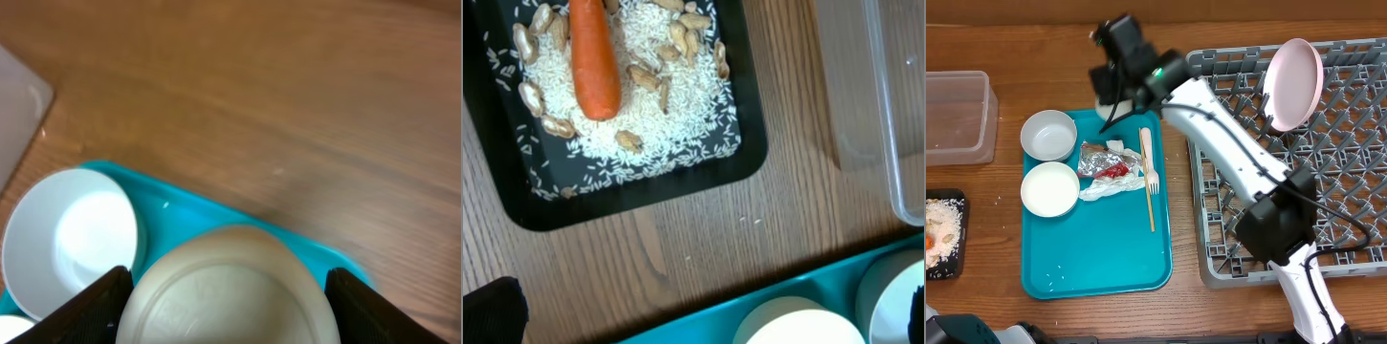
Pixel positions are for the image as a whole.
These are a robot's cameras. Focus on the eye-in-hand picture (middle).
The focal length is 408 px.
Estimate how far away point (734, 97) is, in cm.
32.0
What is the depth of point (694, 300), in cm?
35.1
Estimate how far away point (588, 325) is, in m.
0.335
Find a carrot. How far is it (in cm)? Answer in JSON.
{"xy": [590, 30], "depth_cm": 26.7}
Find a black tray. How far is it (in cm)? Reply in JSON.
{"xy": [629, 191], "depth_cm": 31.2}
